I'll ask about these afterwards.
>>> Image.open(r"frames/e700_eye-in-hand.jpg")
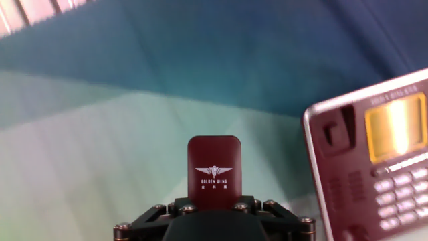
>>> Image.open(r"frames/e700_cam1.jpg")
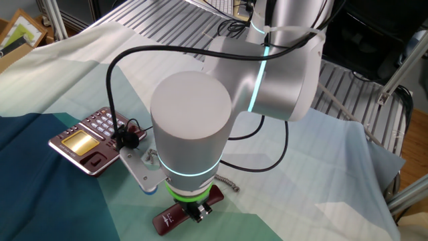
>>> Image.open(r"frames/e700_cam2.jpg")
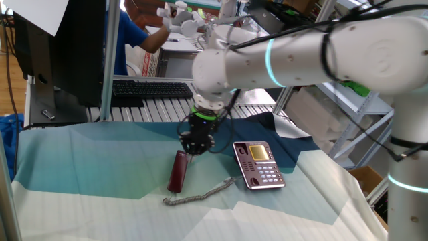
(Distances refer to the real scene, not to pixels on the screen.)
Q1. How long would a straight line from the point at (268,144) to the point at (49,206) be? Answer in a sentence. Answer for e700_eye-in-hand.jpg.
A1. The real-world distance between the point at (268,144) and the point at (49,206) is approximately 0.299 m.

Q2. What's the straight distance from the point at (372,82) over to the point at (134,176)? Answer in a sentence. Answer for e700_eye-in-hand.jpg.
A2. Measured point to point, the point at (372,82) and the point at (134,176) are 0.354 m apart.

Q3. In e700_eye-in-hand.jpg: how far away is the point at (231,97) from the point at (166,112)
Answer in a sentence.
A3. The distance separating the point at (166,112) and the point at (231,97) is roughly 0.090 m.

